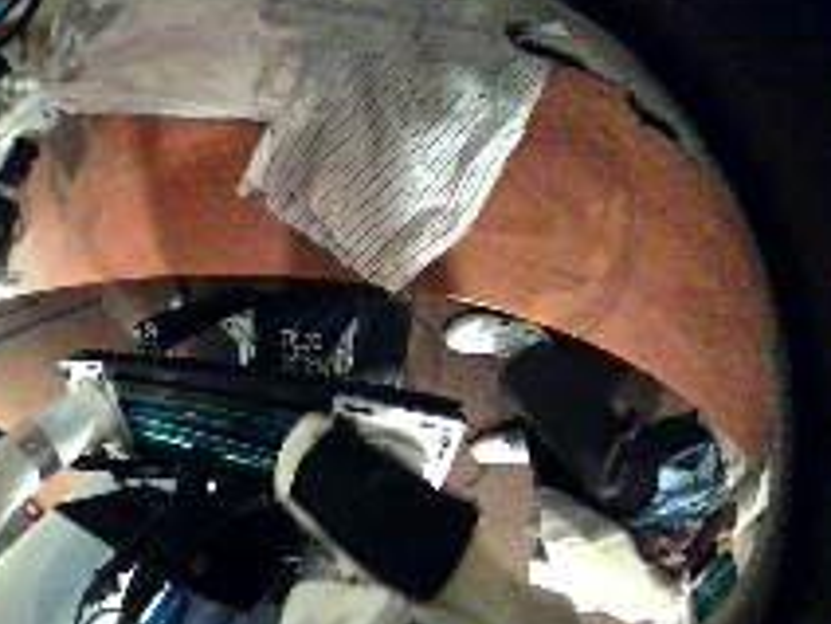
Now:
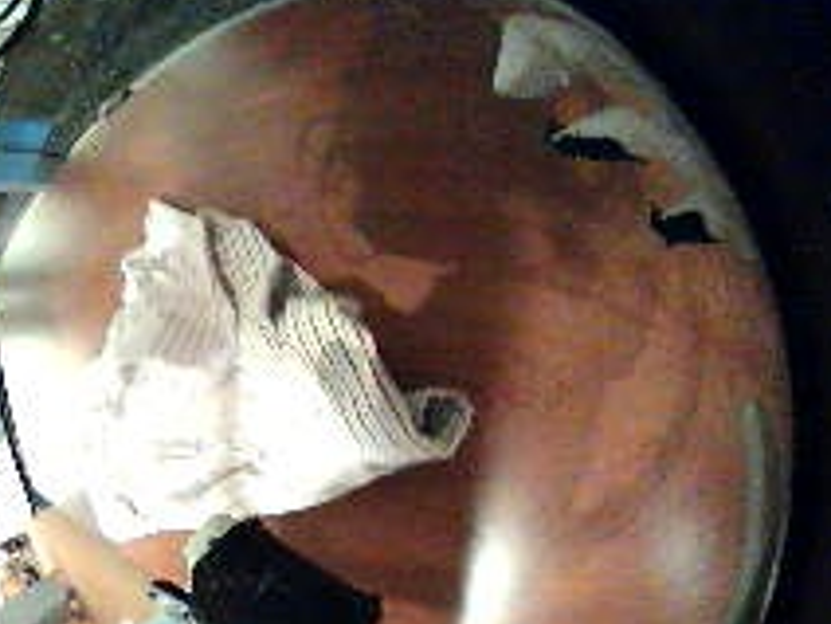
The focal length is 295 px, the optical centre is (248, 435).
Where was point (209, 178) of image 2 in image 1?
out of view
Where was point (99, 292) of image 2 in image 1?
out of view
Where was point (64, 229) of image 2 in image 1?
out of view
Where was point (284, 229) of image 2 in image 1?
out of view
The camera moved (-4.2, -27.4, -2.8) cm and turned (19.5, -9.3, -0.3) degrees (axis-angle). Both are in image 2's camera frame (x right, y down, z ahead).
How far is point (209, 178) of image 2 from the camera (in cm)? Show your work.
Match in image 1: out of view, so can't triangulate
Estimated depth ≈ 17.8 cm
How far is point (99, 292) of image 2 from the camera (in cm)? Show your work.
Match in image 1: out of view, so can't triangulate
Estimated depth ≈ 29.1 cm
